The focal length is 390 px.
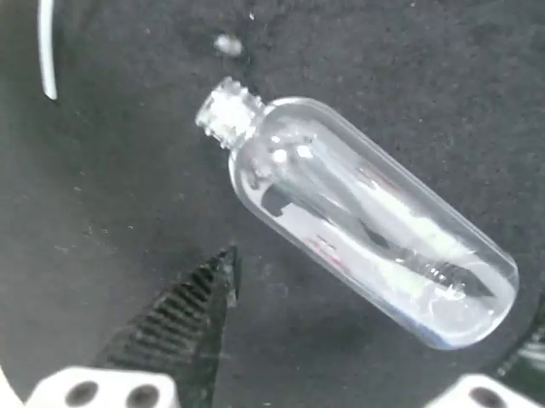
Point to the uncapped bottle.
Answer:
(365, 222)

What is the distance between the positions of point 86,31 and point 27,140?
1.92 inches

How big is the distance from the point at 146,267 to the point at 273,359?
7.7 cm

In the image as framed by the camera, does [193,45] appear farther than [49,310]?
No

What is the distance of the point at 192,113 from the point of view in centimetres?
14.2

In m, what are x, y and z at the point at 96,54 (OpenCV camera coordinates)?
(-0.059, -0.051, 0.136)

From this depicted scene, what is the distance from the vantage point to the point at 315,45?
0.13m

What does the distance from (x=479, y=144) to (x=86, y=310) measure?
0.18 metres

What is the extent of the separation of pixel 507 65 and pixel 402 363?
13.0 cm

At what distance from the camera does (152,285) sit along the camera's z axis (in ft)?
0.58

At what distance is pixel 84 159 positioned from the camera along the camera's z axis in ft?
0.50

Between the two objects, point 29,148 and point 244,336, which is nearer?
point 29,148

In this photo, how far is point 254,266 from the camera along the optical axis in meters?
0.17

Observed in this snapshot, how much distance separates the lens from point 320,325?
0.18 m

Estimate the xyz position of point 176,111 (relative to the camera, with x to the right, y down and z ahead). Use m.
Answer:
(-0.033, -0.032, 0.142)

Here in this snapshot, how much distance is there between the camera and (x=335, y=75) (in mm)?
135

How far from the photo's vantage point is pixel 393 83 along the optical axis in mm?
135

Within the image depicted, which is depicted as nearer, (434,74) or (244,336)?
(434,74)
